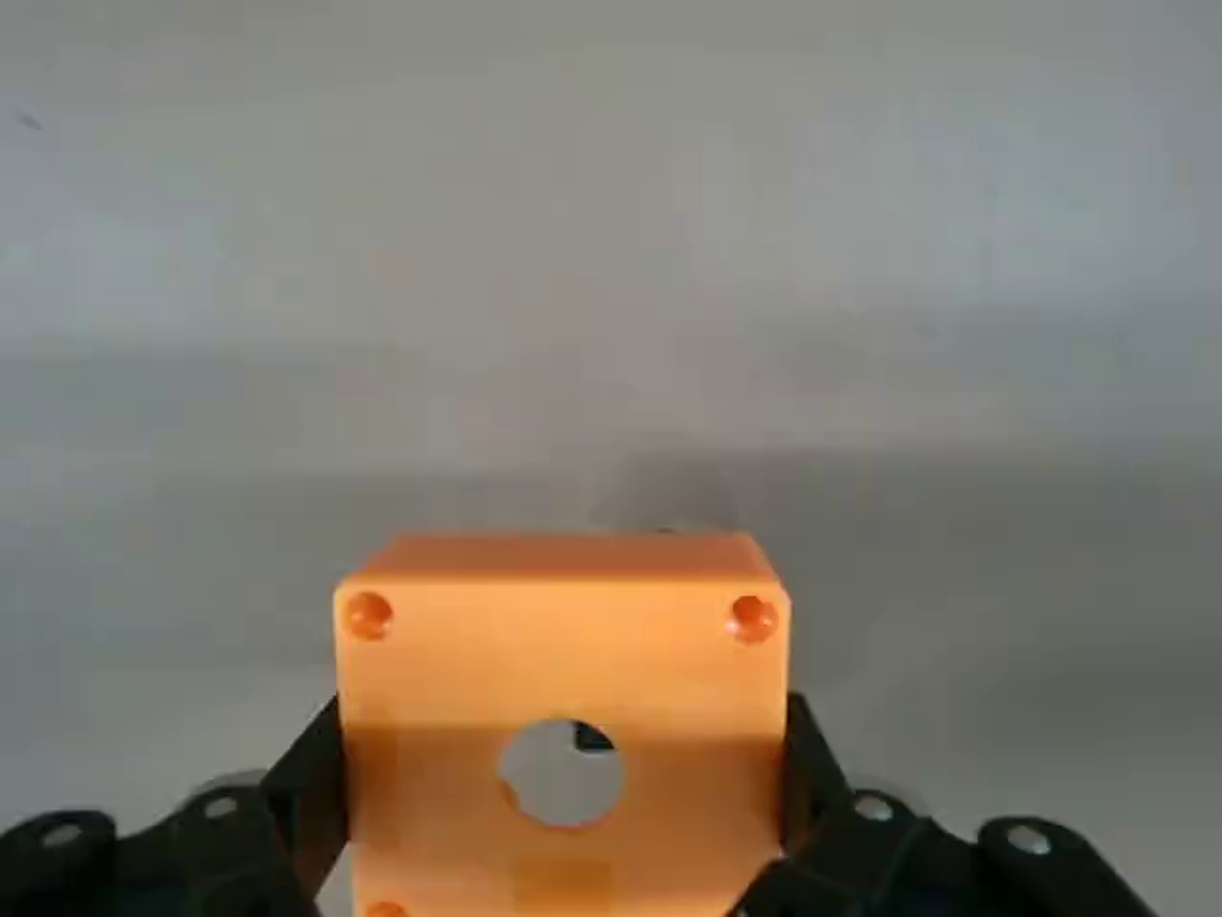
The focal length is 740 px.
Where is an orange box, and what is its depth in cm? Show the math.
Pixel: (472, 639)
Edges: (342, 725), (783, 725)
Apparent span = 783 - 342 = 441 px
Actual span ≈ 7.5 cm
Depth = focal length × actual span / apparent span = 740 × 7.5 / 441 = 12.6 cm
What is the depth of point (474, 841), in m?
0.127
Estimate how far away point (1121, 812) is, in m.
0.339
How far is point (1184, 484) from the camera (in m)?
0.304
